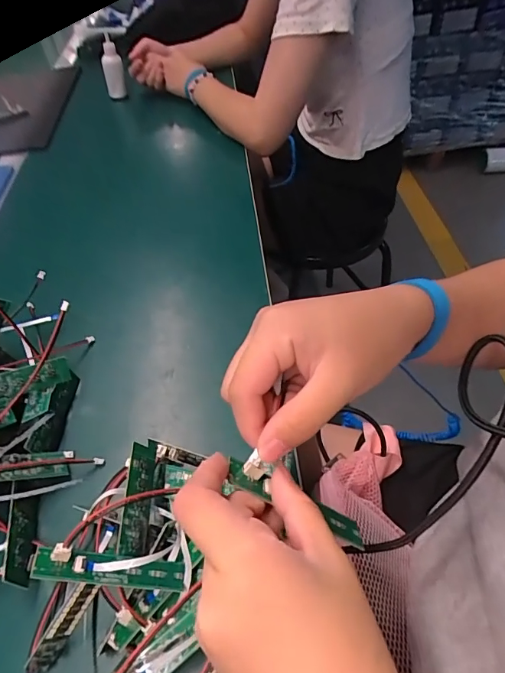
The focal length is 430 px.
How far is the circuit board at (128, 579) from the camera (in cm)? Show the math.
Endpoints: (30, 562), (183, 576)
Actual size ≈ 8.5 cm
Apparent size = sqrt((183 - 30)^2 + (576 - 562)^2) = 154 px
Distance from the camera = focal length * actual size / apparent size = 430 * 8.5 / 154 = 23.7 cm
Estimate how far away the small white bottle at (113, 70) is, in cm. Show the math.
Endpoints: (105, 32), (119, 100)
Actual size ≈ 13.0 cm
Apparent size = sqrt((119 - 105)^2 + (100 - 32)^2) = 69 px
Distance from the camera = focal length * actual size / apparent size = 430 * 13.0 / 69 = 81.0 cm
